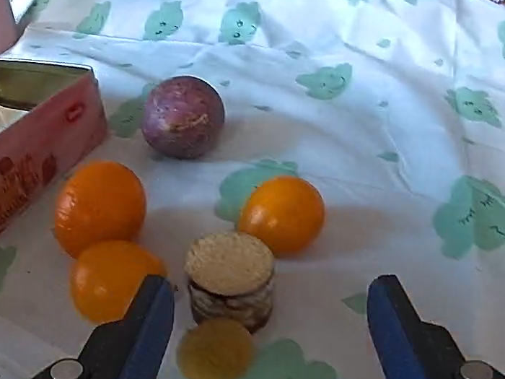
If this photo were printed on clear film and viewed from the back, would the small orange fruit at (284,212) be on the right or left of the purple round fruit at (184,114)?
Answer: Left.
If the robot pushed the small orange fruit at (284,212) sideways toward the purple round fruit at (184,114), would it push to the right or left, as seen by the camera?
Answer: Left.
